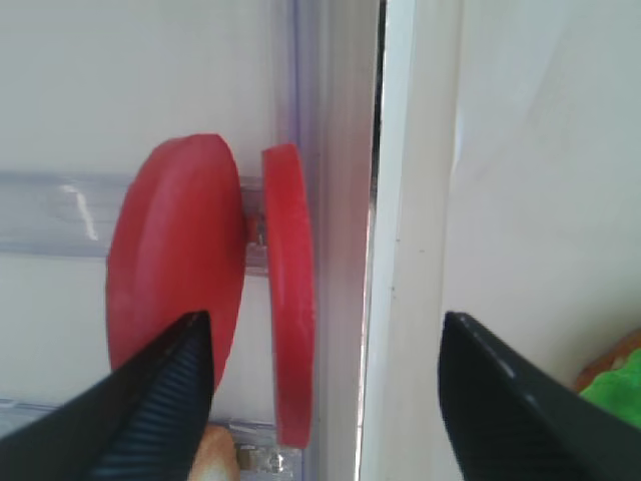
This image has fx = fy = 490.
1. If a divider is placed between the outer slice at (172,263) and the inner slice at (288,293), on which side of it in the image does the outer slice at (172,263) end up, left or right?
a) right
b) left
b) left
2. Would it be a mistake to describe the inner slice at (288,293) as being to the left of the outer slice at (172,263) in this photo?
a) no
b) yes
b) yes
